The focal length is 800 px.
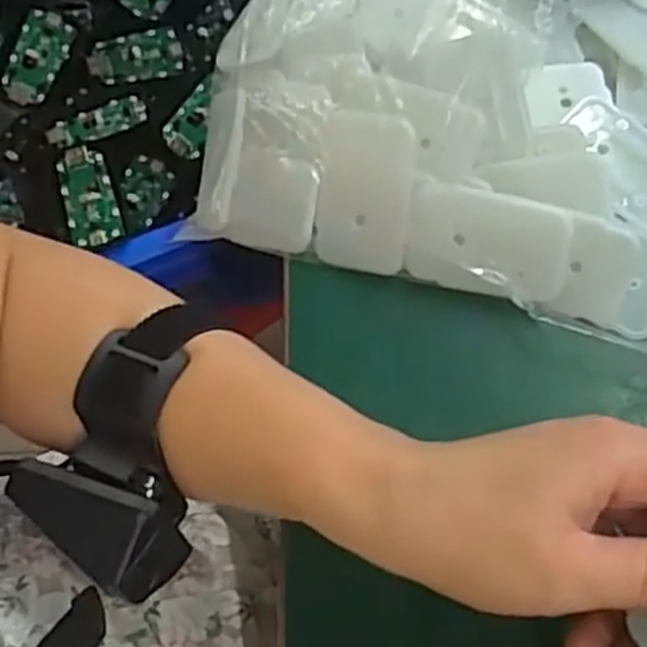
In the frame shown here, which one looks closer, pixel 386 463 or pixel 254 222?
pixel 386 463

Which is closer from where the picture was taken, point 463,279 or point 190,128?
point 463,279

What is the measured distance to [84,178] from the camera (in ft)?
1.692

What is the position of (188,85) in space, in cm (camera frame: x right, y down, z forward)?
(-9.0, -16.2, 54.5)

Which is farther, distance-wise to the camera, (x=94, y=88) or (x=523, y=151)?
(x=94, y=88)

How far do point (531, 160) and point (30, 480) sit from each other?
0.774 feet

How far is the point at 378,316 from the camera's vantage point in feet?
1.182

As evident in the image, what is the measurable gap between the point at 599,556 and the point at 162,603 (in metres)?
0.204

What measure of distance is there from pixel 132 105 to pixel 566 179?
1.067 ft

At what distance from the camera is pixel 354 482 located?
0.794 ft

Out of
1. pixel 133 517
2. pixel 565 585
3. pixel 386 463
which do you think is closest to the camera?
pixel 565 585

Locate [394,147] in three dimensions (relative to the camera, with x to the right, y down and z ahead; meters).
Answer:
(0.031, -0.076, 0.337)

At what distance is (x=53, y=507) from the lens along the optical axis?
0.292m

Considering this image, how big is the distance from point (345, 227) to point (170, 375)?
11.4 cm

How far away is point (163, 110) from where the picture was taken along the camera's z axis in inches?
21.26

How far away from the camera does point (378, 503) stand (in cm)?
23.7

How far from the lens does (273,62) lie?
38.0 cm

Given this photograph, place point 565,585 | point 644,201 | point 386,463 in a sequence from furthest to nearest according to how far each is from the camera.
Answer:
point 644,201
point 386,463
point 565,585

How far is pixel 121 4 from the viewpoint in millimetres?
581

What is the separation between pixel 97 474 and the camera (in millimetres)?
291

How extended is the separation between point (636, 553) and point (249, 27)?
29.8 centimetres

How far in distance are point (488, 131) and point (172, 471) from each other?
19.0cm

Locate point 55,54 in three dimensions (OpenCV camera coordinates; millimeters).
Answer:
(-179, -182, 551)
